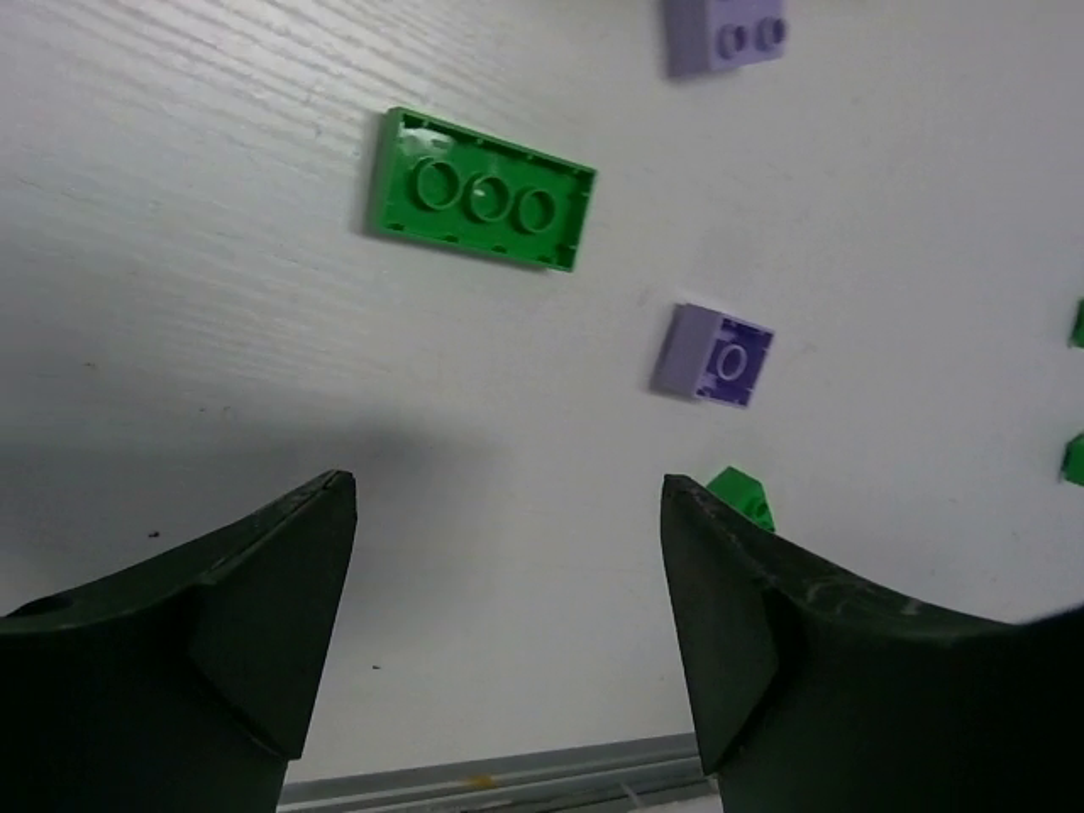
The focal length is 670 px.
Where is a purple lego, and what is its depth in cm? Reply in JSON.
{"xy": [713, 34], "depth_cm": 19.7}
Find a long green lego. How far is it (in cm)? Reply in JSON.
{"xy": [458, 187], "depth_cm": 18.1}
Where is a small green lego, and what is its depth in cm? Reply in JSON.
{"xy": [742, 492], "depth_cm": 28.3}
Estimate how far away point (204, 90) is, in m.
0.155
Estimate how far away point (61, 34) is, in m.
0.140
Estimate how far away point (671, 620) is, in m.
0.313
